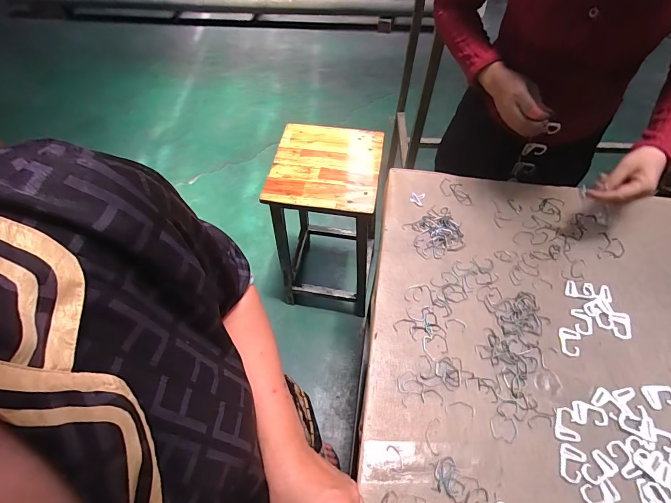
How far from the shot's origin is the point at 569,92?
61.5 cm

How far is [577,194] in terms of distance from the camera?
0.693 m

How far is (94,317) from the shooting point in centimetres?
20.5

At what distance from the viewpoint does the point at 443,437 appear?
0.477 m

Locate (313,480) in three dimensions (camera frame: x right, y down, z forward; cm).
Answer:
(-2.0, 20.4, 32.4)

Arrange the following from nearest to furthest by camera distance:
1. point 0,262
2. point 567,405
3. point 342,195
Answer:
point 0,262 < point 567,405 < point 342,195

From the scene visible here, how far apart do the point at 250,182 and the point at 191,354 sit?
1620 mm

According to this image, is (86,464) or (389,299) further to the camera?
(389,299)

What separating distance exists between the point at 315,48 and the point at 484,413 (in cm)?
243.9

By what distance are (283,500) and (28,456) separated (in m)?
0.207

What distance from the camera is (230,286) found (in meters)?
0.361

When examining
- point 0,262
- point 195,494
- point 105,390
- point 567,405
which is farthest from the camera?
point 567,405

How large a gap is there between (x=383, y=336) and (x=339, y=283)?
3.244 ft

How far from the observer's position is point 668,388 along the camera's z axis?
0.511 m

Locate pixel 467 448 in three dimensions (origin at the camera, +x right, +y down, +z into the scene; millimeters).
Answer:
(171, 255, 469)

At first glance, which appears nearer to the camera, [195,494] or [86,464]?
[86,464]

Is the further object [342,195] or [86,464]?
[342,195]

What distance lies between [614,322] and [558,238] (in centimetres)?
16.6

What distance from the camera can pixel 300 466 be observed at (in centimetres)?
33.2

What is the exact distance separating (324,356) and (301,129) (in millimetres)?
797

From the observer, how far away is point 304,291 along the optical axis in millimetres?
1340

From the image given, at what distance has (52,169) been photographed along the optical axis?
0.635 feet

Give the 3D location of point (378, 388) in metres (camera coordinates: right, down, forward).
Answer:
(0.061, 0.194, 0.513)
